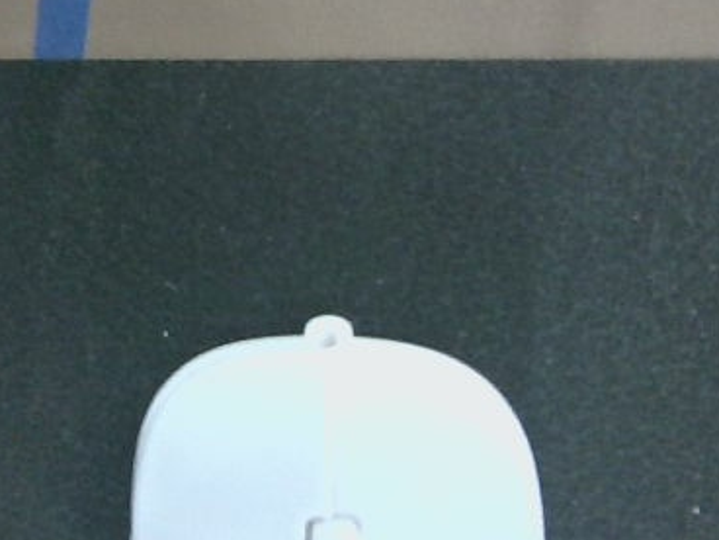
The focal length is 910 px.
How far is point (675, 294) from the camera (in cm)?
17.3
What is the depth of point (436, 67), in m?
0.172
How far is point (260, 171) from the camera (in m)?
0.175
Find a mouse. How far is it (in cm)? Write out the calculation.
Location: (333, 478)
Edge pixels: (133, 474), (536, 474)
Apparent size = 536 - 133 = 403 px
Physical size: about 6.5 cm
Depth = focal length * physical size / apparent size = 910 * 6.5 / 403 = 14.7 cm
